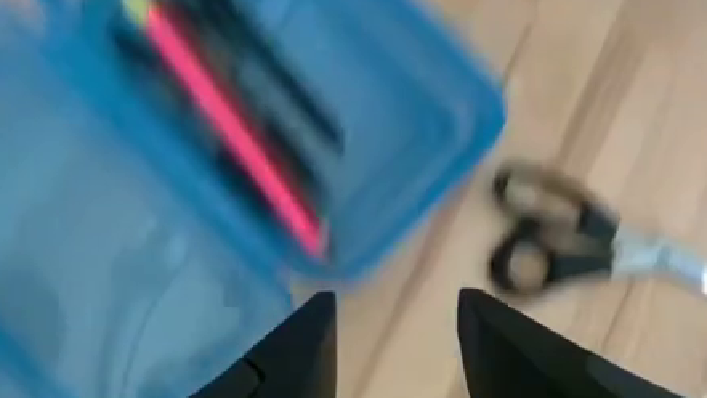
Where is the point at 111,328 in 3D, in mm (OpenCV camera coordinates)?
(-122, 65, 257)

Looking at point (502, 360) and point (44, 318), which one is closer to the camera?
point (502, 360)

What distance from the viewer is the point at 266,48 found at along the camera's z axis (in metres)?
0.29

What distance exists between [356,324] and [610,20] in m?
0.25

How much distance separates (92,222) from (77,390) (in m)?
0.08

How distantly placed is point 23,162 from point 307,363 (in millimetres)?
252

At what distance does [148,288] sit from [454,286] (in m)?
0.16

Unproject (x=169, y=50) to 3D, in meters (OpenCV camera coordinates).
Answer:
(-0.098, -0.079, 0.276)

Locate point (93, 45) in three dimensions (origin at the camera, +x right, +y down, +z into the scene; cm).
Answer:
(-13.7, -8.1, 27.3)

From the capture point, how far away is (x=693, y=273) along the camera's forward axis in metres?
0.31

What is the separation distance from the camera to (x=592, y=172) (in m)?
0.31

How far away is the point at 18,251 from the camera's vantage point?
255mm

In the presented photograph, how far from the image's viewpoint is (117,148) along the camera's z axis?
0.27m

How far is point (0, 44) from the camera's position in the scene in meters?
0.25

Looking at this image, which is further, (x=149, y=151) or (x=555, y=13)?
(x=555, y=13)

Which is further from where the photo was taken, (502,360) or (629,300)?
(629,300)

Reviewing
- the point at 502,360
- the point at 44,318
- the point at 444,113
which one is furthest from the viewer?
the point at 444,113

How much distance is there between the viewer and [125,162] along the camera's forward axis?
27.0cm

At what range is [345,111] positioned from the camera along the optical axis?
0.967 ft

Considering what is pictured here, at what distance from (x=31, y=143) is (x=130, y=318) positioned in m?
0.10

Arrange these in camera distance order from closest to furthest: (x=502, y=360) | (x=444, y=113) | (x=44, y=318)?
(x=502, y=360) → (x=44, y=318) → (x=444, y=113)

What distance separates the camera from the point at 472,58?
29.4cm

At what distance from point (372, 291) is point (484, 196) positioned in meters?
0.09
